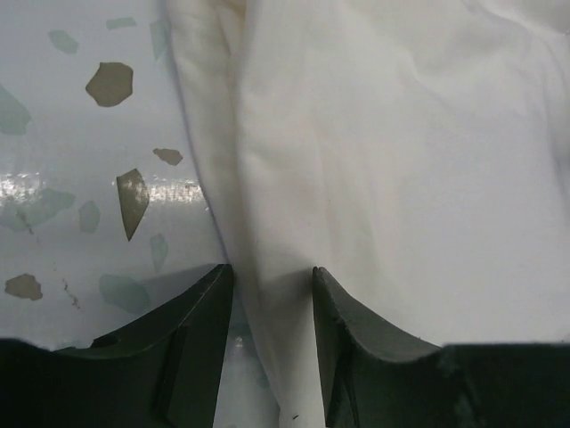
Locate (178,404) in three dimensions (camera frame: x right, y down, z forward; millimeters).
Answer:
(-24, 41, 75)

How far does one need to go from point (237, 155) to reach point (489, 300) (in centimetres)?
17.9

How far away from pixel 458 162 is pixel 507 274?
0.281ft

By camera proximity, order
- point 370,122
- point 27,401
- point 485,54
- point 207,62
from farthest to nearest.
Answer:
point 485,54 → point 370,122 → point 207,62 → point 27,401

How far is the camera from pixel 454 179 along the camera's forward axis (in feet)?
0.649

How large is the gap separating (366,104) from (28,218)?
0.148m

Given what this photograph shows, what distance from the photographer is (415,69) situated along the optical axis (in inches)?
7.16

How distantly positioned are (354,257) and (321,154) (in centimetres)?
5.1

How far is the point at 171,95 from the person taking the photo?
14.1cm

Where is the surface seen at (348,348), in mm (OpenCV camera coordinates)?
(12, 27, 72)

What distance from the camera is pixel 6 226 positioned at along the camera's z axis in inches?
4.55

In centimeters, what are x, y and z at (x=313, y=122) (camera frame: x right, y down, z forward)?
(1.0, -4.2, 15.5)

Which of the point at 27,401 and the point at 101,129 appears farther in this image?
the point at 101,129

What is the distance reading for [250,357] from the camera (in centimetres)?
15.8

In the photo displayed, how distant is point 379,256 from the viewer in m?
0.172

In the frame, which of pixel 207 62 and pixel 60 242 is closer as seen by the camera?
pixel 60 242

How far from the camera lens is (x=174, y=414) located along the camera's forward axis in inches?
2.81

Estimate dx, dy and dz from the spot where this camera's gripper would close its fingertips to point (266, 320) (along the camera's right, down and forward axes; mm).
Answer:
(-2, 20, 0)

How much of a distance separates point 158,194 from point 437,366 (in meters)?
0.126

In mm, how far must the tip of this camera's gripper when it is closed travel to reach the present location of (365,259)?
49

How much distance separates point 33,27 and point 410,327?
0.206 metres

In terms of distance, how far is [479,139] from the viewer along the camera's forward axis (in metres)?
0.208

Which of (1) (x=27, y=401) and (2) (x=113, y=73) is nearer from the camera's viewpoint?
(1) (x=27, y=401)

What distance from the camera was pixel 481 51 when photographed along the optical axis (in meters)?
0.209

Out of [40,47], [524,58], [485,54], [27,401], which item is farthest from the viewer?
[524,58]

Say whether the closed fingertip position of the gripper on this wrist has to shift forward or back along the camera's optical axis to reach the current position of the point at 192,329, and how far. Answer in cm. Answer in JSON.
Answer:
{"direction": "back", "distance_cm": 6.3}

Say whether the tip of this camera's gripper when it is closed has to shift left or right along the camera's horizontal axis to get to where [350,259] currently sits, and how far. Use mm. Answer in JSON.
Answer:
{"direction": "right", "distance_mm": 36}
